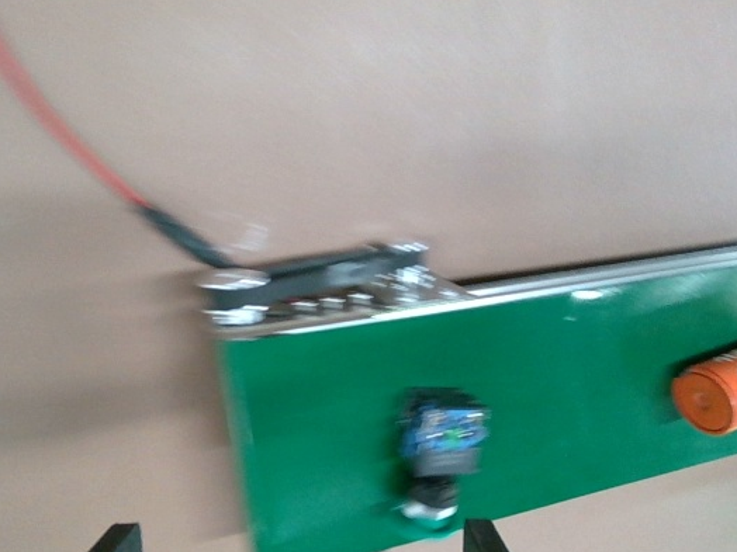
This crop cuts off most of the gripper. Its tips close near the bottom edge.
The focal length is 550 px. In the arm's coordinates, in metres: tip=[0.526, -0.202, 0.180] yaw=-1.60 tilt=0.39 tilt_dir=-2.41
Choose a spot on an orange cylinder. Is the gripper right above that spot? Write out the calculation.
Orange cylinder: pixel (732, 391)
Spot straight below the gripper: (254, 374)
Gap right in the image ≈ 0.278 m
Gap up in the image ≈ -0.040 m
Image right, in the arm's axes = (cos(yaw), sin(yaw)) = (cos(-1.60), sin(-1.60)) = (-0.029, -1.000)
Image up, in the arm's axes = (-sin(yaw), cos(yaw)) = (1.000, -0.029)
Move = gap right * image right + gap up * image up = 0.278 * (-0.029, -1.000) + (-0.040) * (1.000, -0.029) = (-0.048, -0.277) m
Target = tip + move = (0.526, -0.202) + (-0.048, -0.277) = (0.478, -0.479) m
Length of the move = sqrt((-0.048)^2 + (-0.277)^2) = 0.281 m
Lined up (within 0.02 m)? 0.281 >= 0.02, so no
